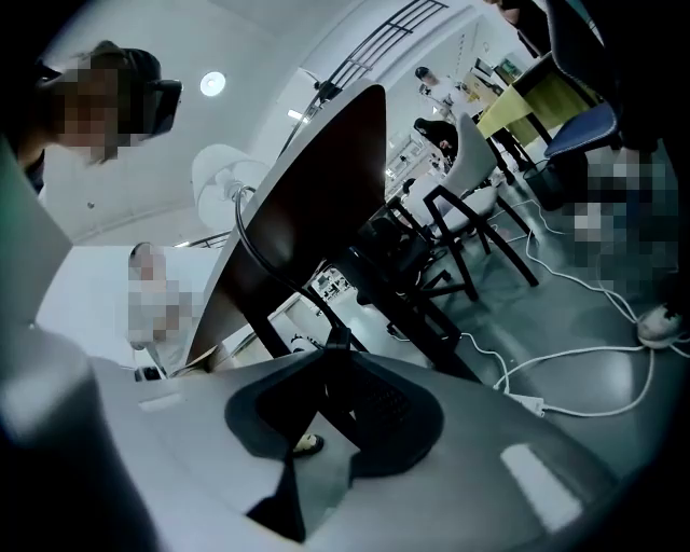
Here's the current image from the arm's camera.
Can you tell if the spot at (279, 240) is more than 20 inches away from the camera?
No
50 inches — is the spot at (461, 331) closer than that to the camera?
Yes
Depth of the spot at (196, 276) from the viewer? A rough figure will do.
63 inches
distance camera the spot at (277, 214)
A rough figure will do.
7 inches
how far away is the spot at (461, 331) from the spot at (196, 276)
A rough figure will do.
102 inches
